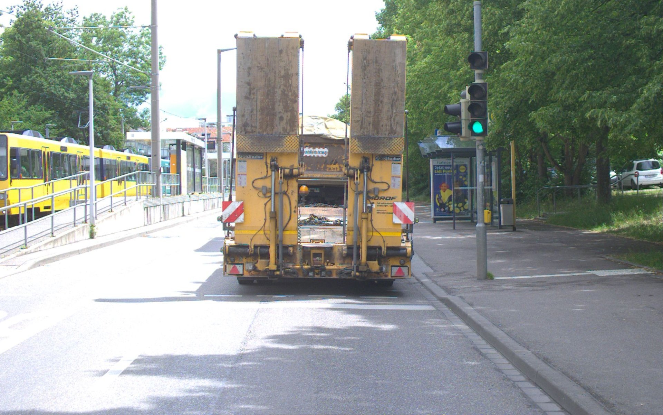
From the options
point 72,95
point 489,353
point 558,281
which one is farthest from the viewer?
point 72,95

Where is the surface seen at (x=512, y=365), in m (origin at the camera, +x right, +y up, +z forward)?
(1.56, -1.37, 10.10)

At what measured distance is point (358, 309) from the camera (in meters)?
14.4

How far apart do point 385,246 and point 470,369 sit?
552 cm

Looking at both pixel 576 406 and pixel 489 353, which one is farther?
pixel 489 353

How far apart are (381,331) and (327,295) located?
3.78 meters

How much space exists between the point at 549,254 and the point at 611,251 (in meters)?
1.18

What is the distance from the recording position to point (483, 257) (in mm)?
22272

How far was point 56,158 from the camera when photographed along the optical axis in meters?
48.6

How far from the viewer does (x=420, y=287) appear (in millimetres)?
17651

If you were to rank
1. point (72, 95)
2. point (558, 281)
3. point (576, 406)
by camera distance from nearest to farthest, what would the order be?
point (576, 406)
point (558, 281)
point (72, 95)

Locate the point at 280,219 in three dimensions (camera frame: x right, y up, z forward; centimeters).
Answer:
(-63, -21, 1523)

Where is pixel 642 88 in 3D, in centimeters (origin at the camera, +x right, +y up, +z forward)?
(469, 171, 1770)

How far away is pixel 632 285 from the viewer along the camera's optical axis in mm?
16088

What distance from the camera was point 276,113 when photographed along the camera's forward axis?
49.7 feet

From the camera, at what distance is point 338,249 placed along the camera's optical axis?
50.8ft

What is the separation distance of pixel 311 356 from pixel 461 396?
82.1 inches

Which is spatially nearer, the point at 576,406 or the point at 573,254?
the point at 576,406

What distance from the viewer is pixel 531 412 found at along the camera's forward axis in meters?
8.11

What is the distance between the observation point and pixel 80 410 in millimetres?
7940

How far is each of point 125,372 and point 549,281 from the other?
367 inches

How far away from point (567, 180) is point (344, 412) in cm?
3785

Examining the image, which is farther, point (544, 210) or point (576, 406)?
point (544, 210)
